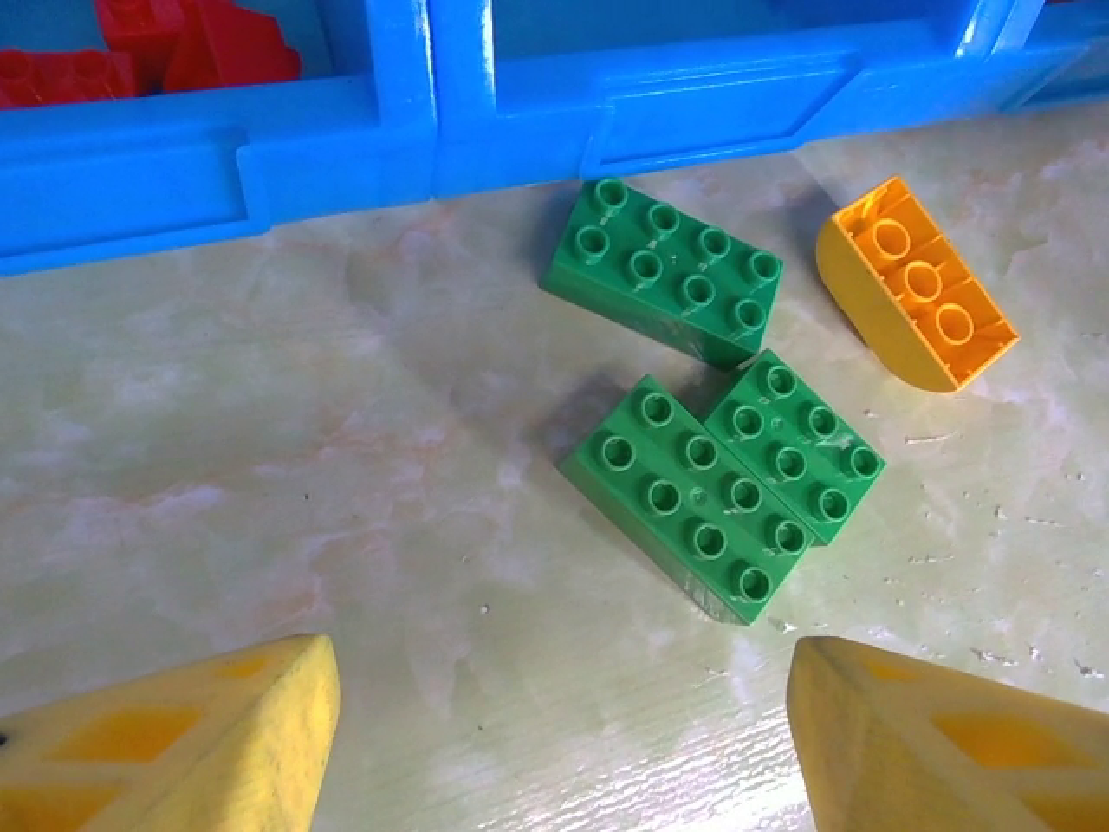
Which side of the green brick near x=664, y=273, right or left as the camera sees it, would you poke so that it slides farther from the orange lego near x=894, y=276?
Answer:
right
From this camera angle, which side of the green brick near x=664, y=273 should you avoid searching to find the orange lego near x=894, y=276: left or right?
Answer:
left
